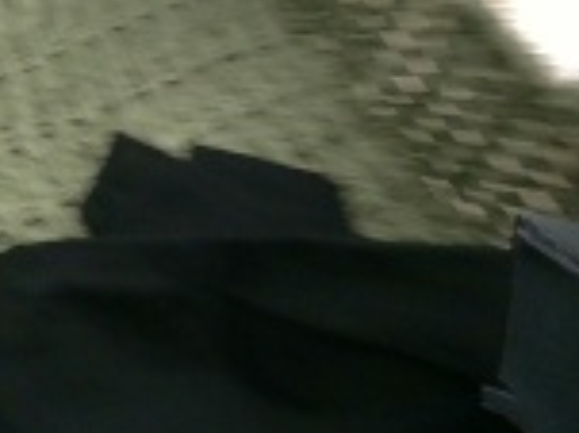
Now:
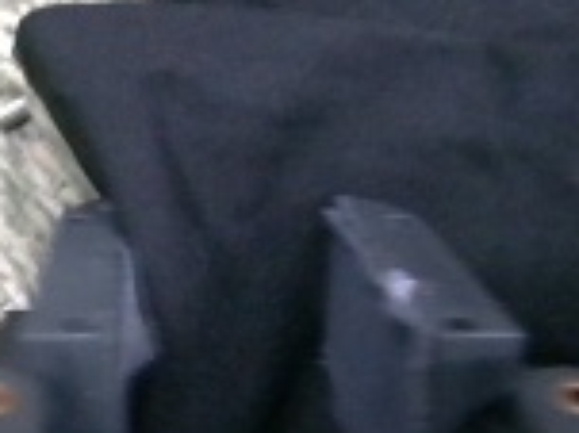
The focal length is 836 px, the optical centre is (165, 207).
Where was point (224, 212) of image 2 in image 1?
[121, 353]
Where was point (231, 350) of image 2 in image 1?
[123, 425]
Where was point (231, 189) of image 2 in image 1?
[126, 341]
